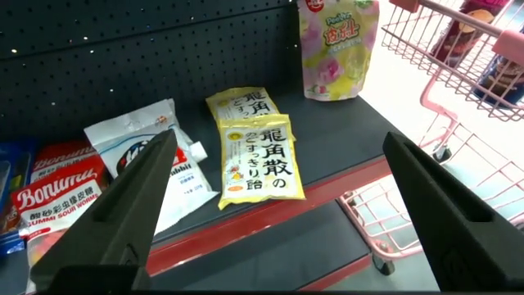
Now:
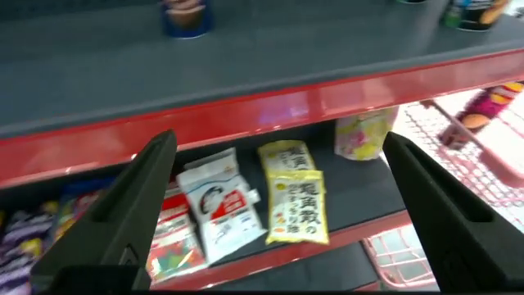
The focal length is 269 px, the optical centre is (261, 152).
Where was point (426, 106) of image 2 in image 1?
[415, 7]
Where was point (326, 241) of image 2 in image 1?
[301, 195]
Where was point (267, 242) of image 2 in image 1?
[221, 207]
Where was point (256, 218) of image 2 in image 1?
[203, 177]
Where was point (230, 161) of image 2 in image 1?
[164, 109]
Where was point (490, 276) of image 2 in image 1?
on the gripper
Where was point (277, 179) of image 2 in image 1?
[230, 128]
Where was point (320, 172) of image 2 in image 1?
[286, 116]
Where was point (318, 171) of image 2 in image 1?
[284, 115]
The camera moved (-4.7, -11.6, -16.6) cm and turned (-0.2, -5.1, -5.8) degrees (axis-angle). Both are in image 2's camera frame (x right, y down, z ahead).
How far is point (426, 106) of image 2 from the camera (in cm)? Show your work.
Match in image 1: (415, 7)
Lens distortion: small
Without the rotation = (415, 7) rotated by (0.2, 5.1, 5.8) degrees = (464, 16)
Shift in y = 16 − 106 = -90 px
Pixels from centre = 16 − 152 = -136 px
Depth = (focal length × move down − pixels from centre × move ahead) ÷ shift = (269 × (-11.6) − (-136) × (-16.6)) ÷ (-90) = (-3120.4 − 2257.6) ÷ (-90) = -5378 ÷ (-90) = 59.8 cm
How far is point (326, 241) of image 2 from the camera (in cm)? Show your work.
Match in image 1: (301, 195)
Lens distortion: small
Without the rotation = (301, 195) rotated by (0.2, 5.1, 5.8) degrees = (321, 200)
Shift in y = 200 − 241 = -41 px
Pixels from centre = 200 − 152 = 48 px
Depth = (focal length × move down − pixels from centre × move ahead) ÷ shift = (269 × (-11.6) − 48 × (-16.6)) ÷ (-41) = (-3120.4 − (-796.8)) ÷ (-41) = -2323.6 ÷ (-41) = 56.7 cm
